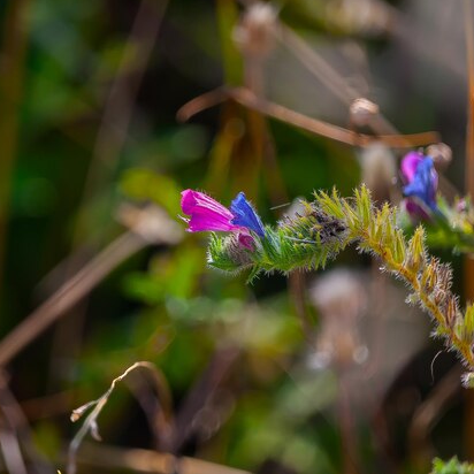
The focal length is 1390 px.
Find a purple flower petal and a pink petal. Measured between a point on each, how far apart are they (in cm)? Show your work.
Purple flower petal: pixel (246, 215), depth: about 32.1 cm
Pink petal: pixel (205, 213), depth: about 33.1 cm
Difference in the image plane: about 1.0 cm
Depth difference = 33.1 - 32.1 = 1.0 cm
Straight-line distance = sqrt(difference in the image plane^2 + depth difference^2) = sqrt(1.0^2 + 1.0^2) = 1.4 cm
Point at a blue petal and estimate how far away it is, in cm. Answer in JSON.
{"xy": [423, 183], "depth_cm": 35.2}
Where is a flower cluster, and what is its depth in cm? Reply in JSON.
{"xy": [222, 216], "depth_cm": 33.0}
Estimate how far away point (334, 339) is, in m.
0.462
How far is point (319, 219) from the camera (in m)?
0.315
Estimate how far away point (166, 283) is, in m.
0.482
